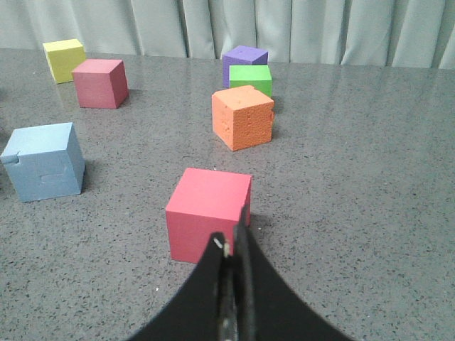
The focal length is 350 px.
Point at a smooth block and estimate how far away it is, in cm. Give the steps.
Location: (41, 159)
Endpoints: (36, 126), (48, 198)
Size in the image = √((48 - 36)² + (198 - 126)²) = 73 px
Real size ≈ 8.1 cm
Depth = focal length · real size / size in the image = 350 · 8.1 / 73 = 38.8 cm
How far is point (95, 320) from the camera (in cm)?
26.9
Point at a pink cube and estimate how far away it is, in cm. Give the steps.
Location: (100, 78)
Endpoints: (75, 83), (126, 83)
Size in the image = 126 - 75 = 51 px
Real size ≈ 8.2 cm
Depth = focal length · real size / size in the image = 350 · 8.2 / 51 = 56.3 cm
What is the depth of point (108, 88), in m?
0.547
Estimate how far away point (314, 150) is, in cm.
46.2
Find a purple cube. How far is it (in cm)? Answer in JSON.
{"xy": [242, 55], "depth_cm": 60.0}
